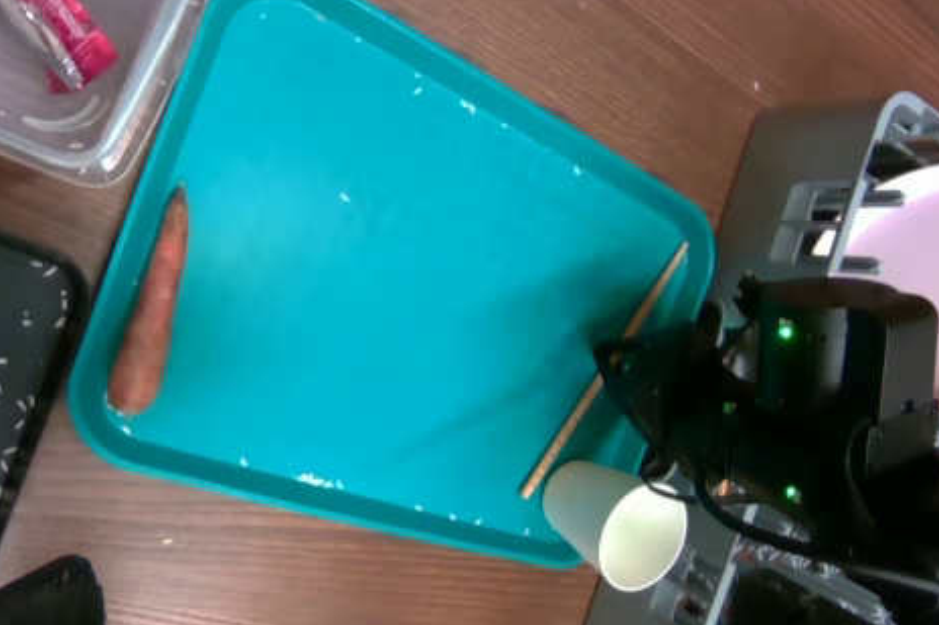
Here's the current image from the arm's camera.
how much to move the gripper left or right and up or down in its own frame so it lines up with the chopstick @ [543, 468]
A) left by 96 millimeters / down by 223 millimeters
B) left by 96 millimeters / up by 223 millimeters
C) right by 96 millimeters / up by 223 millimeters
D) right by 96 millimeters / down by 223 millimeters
D
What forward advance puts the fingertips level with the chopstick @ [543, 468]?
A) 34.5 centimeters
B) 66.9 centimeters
A
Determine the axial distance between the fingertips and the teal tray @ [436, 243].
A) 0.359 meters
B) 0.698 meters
A
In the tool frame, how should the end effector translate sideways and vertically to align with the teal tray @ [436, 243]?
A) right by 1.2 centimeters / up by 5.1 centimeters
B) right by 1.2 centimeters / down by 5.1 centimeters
B
